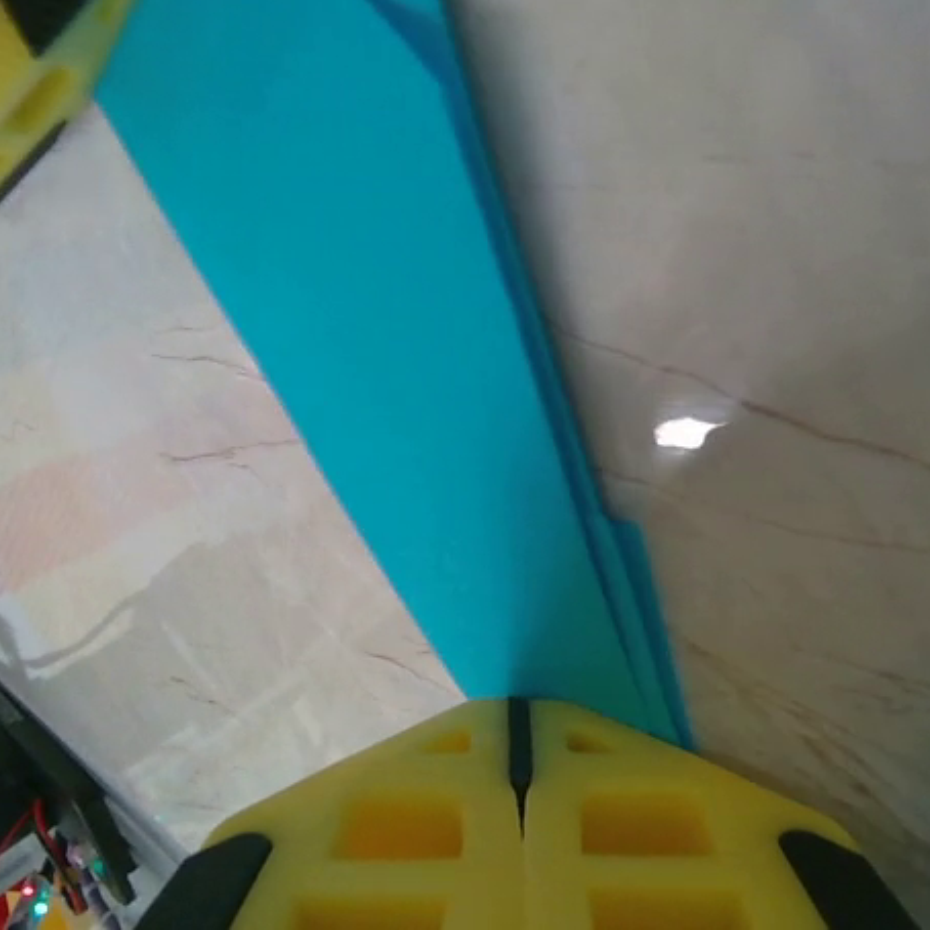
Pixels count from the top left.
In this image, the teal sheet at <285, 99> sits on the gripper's left.
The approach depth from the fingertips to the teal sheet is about 0.018 m.
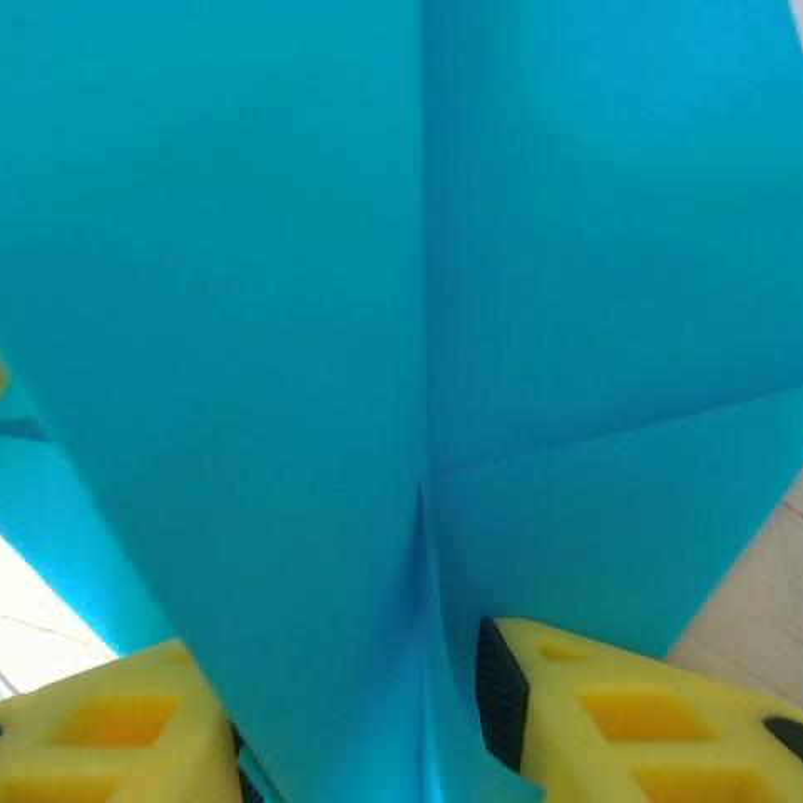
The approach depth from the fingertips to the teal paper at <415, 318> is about 0.006 m.
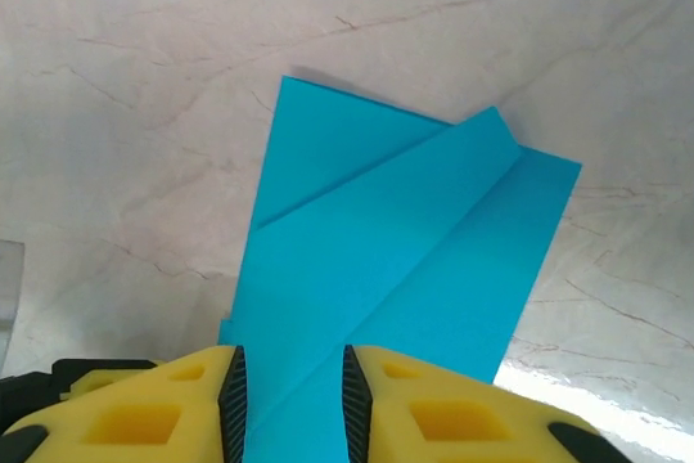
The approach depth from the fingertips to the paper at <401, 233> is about 0.062 m.
